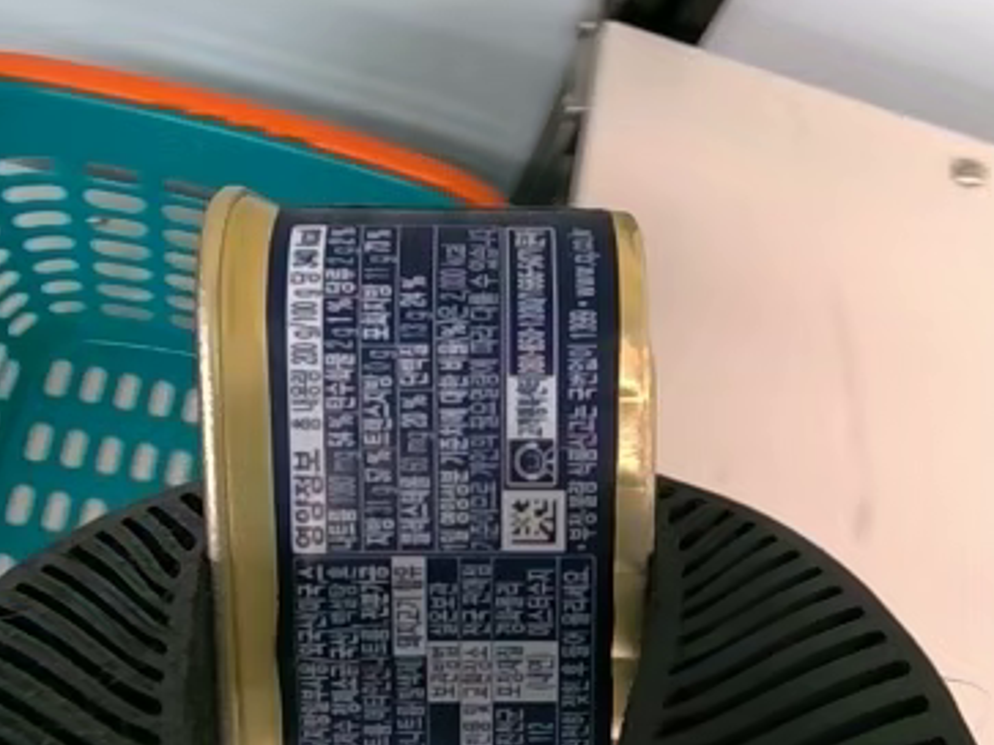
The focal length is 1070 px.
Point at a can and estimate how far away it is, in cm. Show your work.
Pixel: (455, 576)
Edges: (218, 579), (645, 559)
Span in pixels = √((645 - 218)² + (579 - 559)²) = 427 px
True span ≈ 4.6 cm
Depth = focal length · true span / span in pixels = 1070 · 4.6 / 427 = 11.5 cm
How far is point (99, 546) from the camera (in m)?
0.116
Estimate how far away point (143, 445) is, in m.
0.573
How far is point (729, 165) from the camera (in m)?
0.440
